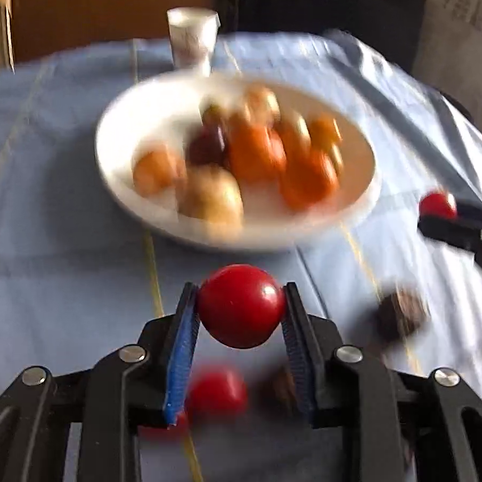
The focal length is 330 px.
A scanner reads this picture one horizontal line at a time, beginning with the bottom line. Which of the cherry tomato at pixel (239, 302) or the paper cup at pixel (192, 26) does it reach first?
the cherry tomato
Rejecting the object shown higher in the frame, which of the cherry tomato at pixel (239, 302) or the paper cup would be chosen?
the cherry tomato
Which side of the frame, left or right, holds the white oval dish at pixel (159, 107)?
left
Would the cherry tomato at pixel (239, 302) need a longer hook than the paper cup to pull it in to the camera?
no
